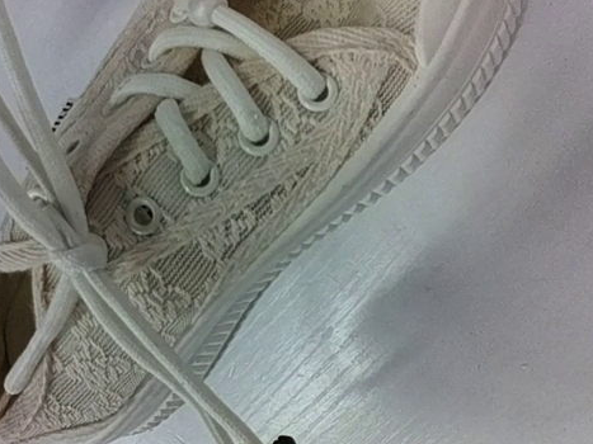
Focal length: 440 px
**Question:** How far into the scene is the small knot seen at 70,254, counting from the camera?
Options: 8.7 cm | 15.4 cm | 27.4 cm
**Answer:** 8.7 cm

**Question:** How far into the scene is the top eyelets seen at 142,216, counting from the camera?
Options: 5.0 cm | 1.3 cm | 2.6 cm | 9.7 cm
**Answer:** 9.7 cm

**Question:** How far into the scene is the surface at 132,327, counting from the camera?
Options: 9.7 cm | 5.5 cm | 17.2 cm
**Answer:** 9.7 cm

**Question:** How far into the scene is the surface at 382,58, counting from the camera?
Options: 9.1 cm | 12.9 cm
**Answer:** 9.1 cm

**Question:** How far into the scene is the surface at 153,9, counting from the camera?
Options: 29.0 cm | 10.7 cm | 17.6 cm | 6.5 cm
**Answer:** 10.7 cm

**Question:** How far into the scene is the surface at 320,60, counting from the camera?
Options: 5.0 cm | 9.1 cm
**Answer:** 9.1 cm

